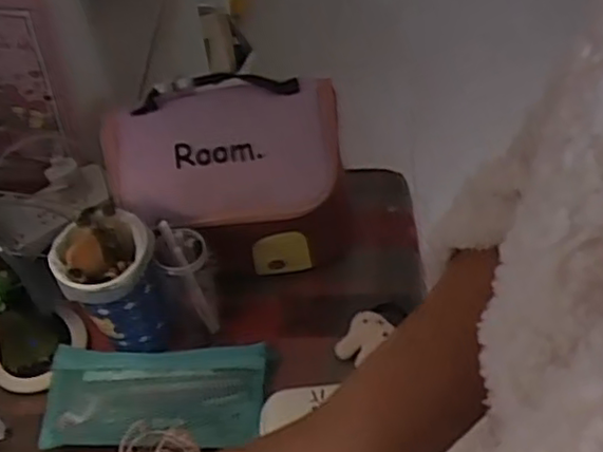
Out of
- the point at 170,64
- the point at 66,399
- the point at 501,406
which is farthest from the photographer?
the point at 170,64

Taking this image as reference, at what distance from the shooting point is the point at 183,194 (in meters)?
0.67

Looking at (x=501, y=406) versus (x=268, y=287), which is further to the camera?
(x=268, y=287)

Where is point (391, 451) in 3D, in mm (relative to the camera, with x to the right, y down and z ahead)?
(38, 95, 298)

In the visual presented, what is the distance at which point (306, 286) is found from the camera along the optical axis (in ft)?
2.50

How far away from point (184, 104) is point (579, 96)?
535mm

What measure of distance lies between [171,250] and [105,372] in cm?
13.7

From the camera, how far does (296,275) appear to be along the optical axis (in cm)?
76.7

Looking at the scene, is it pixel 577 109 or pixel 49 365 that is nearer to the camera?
pixel 577 109

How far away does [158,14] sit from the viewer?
1376 millimetres

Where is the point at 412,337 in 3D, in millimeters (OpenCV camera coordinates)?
(50, 50, 318)

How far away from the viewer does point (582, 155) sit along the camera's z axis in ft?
0.62

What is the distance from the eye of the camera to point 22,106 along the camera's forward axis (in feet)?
2.52

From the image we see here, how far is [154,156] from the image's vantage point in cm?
65.5

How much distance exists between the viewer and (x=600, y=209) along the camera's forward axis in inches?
7.31

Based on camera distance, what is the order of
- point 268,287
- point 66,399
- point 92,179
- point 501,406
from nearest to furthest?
point 501,406 → point 66,399 → point 268,287 → point 92,179

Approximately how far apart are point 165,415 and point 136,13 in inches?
35.14

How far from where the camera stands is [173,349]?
70.4 centimetres

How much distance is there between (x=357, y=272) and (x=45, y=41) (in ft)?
1.33

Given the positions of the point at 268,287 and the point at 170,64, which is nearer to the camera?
the point at 268,287

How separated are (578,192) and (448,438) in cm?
16.2

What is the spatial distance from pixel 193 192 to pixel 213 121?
7.0 centimetres

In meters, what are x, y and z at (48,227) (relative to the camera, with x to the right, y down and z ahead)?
(-0.282, 0.002, 0.780)
